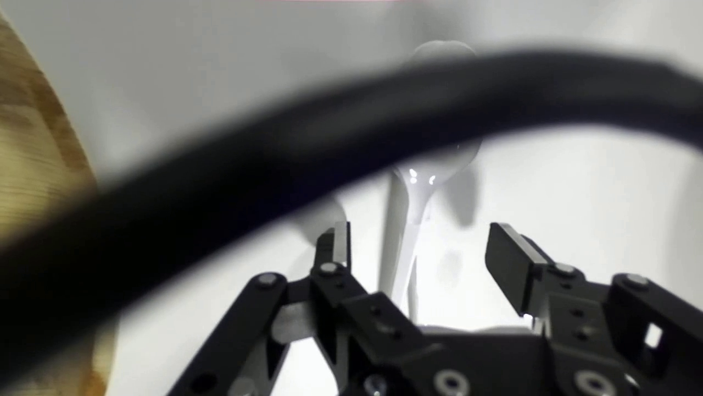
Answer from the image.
1. Which of the spoon seen at (419, 192) or the surface at (254, 72) is the shorter distance from the camera?
the surface at (254, 72)
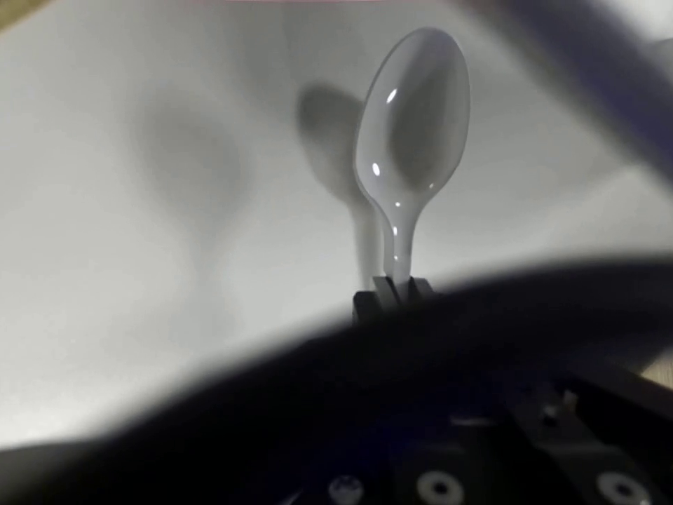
2. Which of the white spoon seen at (414, 126) or the surface at (584, 91) is the shorter distance from the camera?
the white spoon seen at (414, 126)
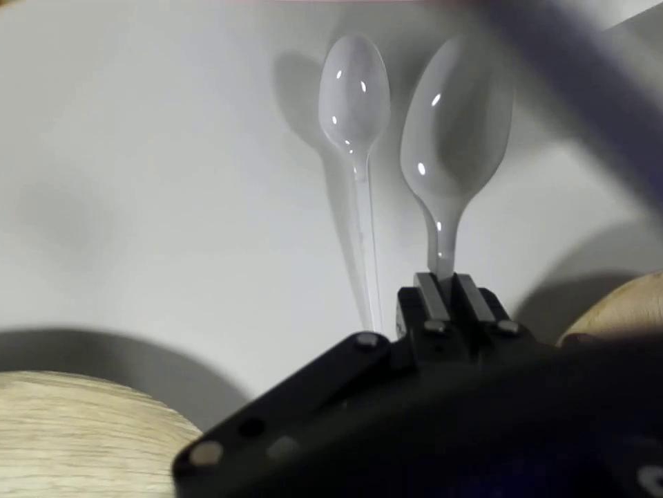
3. Which of the slimmer whitish spoon seen at (356, 97) or the surface at (592, 437) is the shorter distance from the camera?
the surface at (592, 437)
